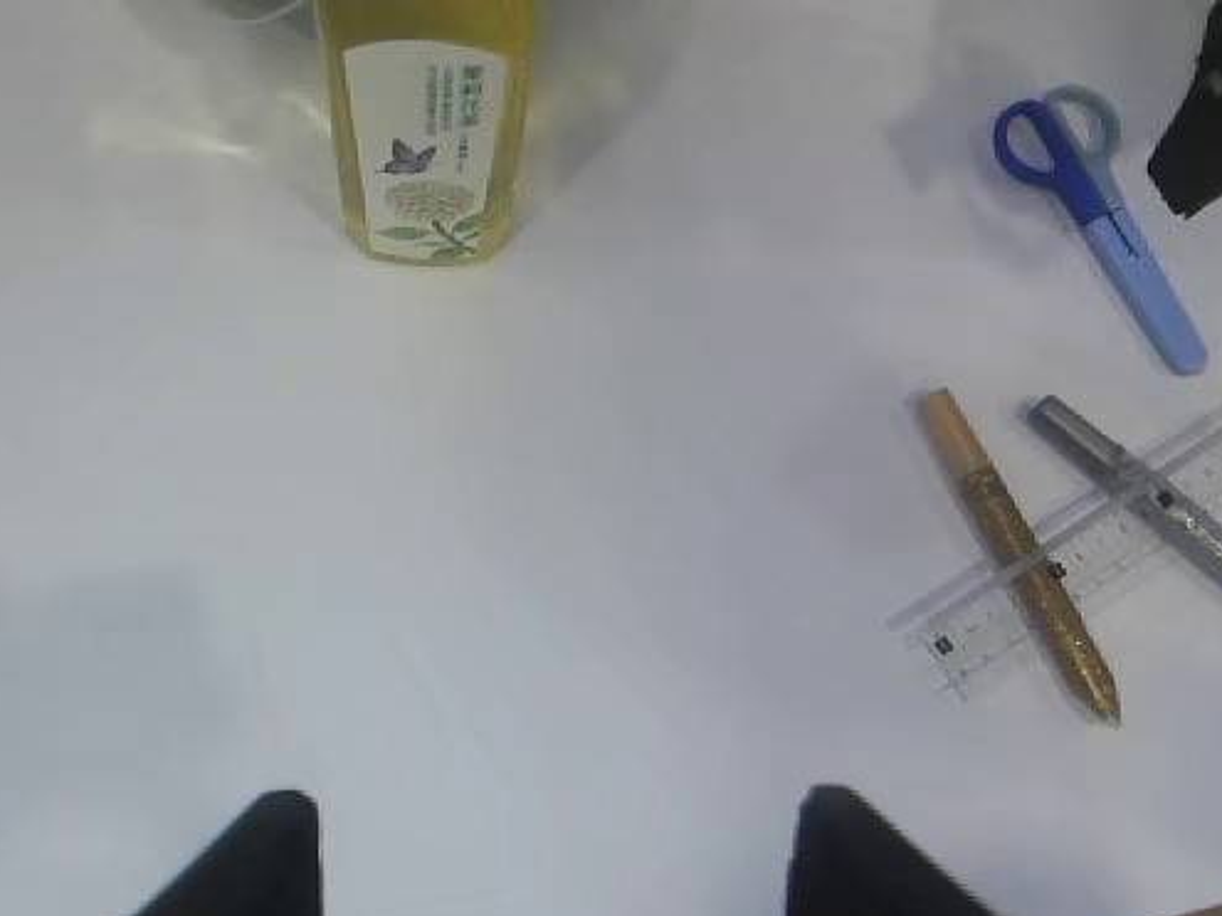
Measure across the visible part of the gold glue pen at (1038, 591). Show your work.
Actual size ≈ 12.9 cm
Endpoints: (928, 396), (1114, 725)
Apparent size = √((1114 − 928)² + (725 − 396)²) = 378 px
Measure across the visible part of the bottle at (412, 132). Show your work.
Actual size ≈ 5.5 cm
Endpoints: (334, 132), (522, 132)
Apparent size = 522 − 334 = 188 px
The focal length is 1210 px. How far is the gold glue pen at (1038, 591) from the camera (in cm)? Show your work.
Distance from the camera = focal length × actual size / apparent size = 1210 × 12.9 / 378 = 41.3 cm
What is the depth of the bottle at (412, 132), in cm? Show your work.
Distance from the camera = focal length × actual size / apparent size = 1210 × 5.5 / 188 = 35.4 cm
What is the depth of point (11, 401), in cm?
40.9
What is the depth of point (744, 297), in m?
0.45
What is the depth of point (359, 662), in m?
0.40
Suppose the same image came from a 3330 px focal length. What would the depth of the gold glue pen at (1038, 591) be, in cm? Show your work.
Distance from the camera = focal length × actual size / apparent size = 3330 × 12.9 / 378 = 113.6 cm
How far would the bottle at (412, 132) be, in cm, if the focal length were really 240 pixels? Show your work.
Distance from the camera = focal length × actual size / apparent size = 240 × 5.5 / 188 = 7.0 cm
